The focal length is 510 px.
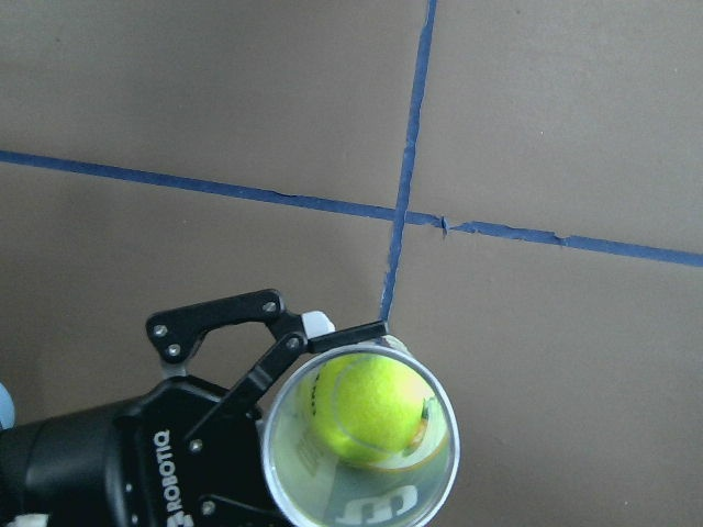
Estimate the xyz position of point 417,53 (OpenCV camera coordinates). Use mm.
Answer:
(55, -176, 428)

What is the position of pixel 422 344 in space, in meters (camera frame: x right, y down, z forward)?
(0.056, 0.066, 0.407)

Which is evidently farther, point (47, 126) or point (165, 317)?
point (47, 126)

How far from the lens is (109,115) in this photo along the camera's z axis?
0.439m

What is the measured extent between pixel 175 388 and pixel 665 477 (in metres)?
0.375

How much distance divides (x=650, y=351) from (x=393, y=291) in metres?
0.206

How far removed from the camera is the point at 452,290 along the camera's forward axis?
0.410m

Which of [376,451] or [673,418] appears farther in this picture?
[673,418]

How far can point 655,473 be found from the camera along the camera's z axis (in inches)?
15.30

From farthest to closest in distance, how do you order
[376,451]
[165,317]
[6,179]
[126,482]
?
[6,179] → [376,451] → [165,317] → [126,482]

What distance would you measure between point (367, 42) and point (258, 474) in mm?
355

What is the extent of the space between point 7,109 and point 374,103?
1.057ft

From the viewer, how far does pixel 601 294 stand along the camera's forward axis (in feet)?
1.321

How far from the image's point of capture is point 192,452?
21.5 centimetres

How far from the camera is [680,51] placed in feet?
1.365

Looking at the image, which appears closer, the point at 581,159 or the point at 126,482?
the point at 126,482

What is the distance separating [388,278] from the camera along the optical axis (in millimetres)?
413

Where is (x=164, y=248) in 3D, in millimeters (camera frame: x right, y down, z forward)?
(-158, -11, 426)

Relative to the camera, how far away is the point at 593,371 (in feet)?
1.306

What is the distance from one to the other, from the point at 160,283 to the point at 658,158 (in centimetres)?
42.0

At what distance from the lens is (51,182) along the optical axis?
43.6cm

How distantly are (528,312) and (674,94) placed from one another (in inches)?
8.48

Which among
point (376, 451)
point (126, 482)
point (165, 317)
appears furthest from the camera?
point (376, 451)
